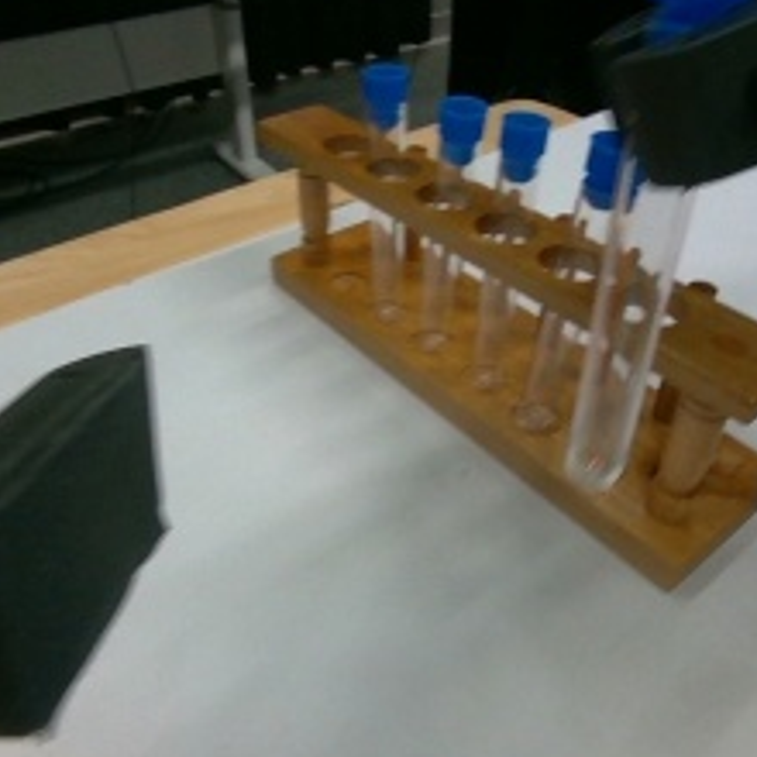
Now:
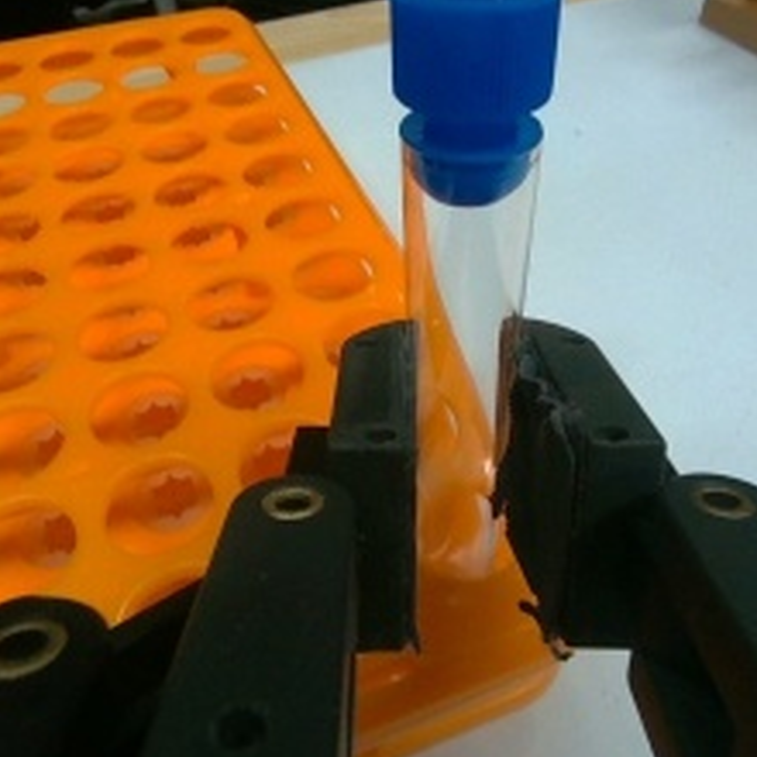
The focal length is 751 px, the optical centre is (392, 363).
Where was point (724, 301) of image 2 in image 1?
[209, 651]
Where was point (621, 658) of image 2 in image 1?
out of view
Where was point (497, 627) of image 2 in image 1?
out of view
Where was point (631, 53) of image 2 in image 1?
[201, 328]
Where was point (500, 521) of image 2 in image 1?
out of view
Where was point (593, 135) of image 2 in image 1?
hidden
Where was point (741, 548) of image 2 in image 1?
on the gripper
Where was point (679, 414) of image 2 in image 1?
out of view
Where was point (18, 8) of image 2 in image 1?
out of view
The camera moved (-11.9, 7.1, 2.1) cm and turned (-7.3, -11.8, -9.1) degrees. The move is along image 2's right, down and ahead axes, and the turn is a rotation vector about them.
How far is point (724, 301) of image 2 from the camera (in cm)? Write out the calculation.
Match in image 1: (209, 651)
Lens distortion: small
Corrected for the turn = (209, 651) rotated by (7.3, 11.8, 9.1) degrees = (338, 520)
Disparity in x = 338 − 724 = -386 px
Pixels from centre = 338 − 392 = -54 px
Depth = (focal length × move right − pixels from centre × move ahead) / disparity = (751 × (-11.9) − (-54) × 2.1) / (-386) = (-8936.9 − (-113.4)) / (-386) = -8823.5 / (-386) = 22.9 cm
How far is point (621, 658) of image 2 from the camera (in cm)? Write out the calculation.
Match in image 1: out of view, so can't triangulate
Depth by eye ≈ 15.0 cm
